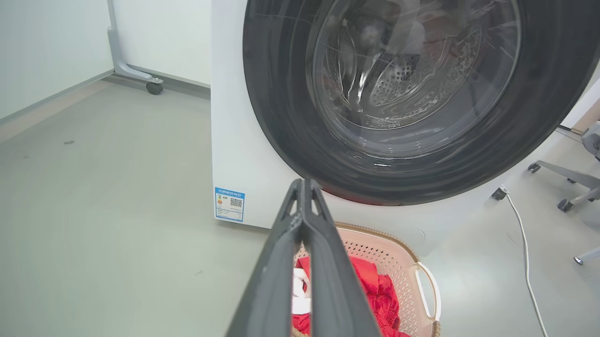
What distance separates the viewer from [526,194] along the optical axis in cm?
125.1

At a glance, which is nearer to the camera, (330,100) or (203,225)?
(330,100)

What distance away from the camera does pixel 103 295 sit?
1.423 ft

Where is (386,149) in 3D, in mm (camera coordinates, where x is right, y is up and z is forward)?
(160, 56, 430)

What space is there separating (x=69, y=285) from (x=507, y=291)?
117.4 centimetres

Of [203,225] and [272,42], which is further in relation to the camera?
[203,225]

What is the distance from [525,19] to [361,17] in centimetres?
21.5

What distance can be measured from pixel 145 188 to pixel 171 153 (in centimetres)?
17.9

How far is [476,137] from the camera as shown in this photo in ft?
1.275

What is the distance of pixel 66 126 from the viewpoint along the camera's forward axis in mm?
734

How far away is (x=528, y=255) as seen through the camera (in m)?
0.853

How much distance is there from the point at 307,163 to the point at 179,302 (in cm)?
39.6

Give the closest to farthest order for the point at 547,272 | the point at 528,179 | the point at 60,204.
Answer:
the point at 60,204 < the point at 547,272 < the point at 528,179

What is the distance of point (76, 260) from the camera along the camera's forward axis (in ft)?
1.524

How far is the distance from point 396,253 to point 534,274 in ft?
2.302

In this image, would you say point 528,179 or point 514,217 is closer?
point 514,217

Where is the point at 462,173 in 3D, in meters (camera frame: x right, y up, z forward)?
(0.302, 0.009, 0.421)

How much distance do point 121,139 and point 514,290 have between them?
1423mm

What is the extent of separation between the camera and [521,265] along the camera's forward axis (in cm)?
80.4

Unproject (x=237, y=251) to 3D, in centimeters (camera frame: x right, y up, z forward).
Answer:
(-16.6, -18.8, 58.5)

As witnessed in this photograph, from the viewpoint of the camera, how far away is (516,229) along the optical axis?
0.970 metres

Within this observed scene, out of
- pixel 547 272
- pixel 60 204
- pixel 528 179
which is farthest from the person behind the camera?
pixel 528 179

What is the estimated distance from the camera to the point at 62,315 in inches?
15.29
